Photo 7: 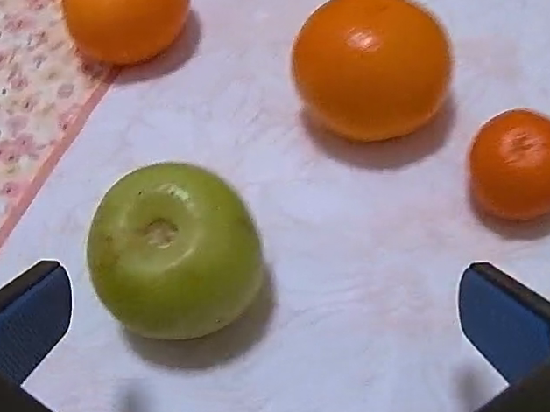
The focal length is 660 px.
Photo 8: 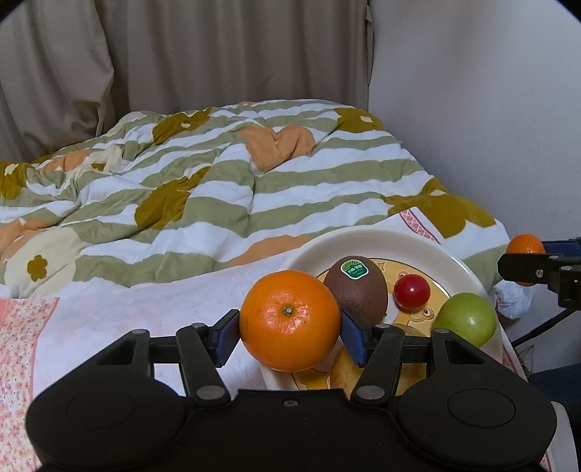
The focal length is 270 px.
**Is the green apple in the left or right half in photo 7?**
Left

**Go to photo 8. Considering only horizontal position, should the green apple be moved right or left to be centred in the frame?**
Left

